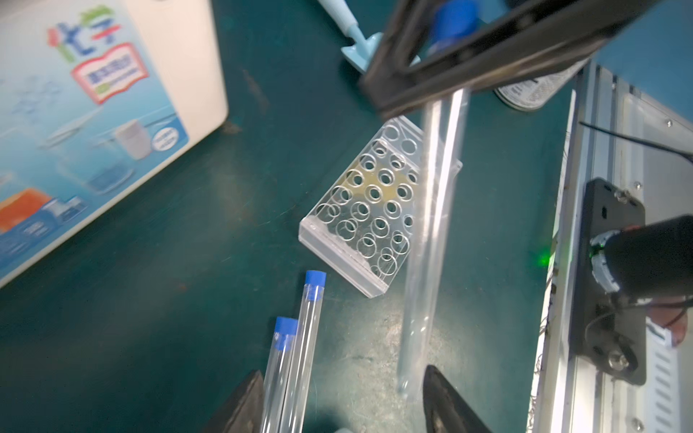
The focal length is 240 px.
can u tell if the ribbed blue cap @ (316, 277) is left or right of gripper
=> left
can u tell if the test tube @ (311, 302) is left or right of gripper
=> left
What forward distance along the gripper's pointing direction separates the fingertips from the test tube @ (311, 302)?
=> 8.0 centimeters
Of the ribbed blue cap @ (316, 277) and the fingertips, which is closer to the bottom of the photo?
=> the fingertips
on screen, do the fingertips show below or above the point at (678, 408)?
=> above
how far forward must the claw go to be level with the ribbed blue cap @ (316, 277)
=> 8.7 centimeters
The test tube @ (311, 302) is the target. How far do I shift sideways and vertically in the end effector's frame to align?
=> 2.0 centimeters to the left; 3.4 centimeters down
